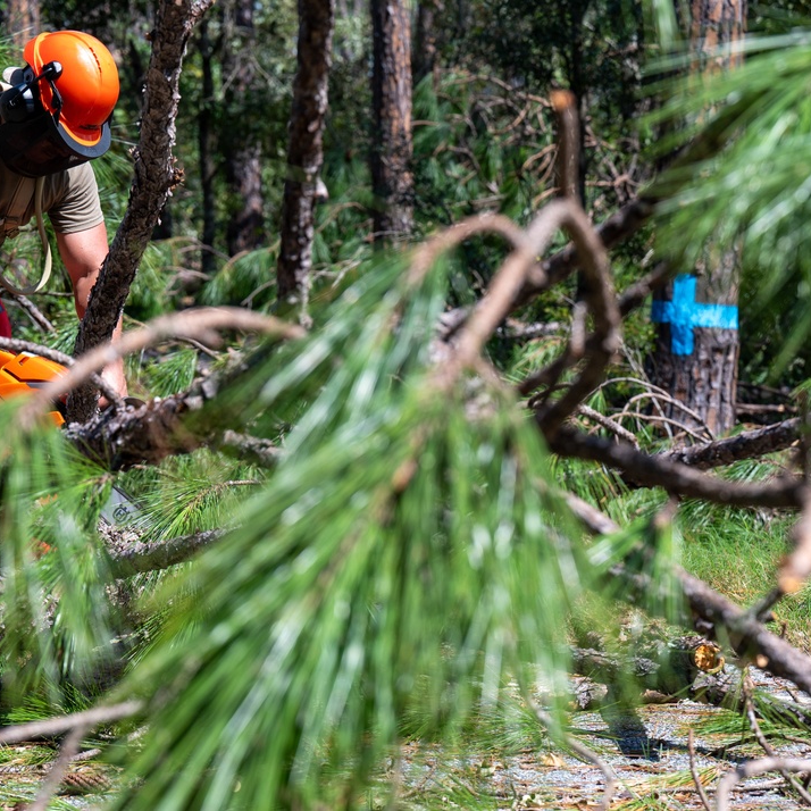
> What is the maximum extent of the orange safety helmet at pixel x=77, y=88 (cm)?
About 25.8 centimeters
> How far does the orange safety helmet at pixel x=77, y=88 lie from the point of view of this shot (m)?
About 2.989 meters
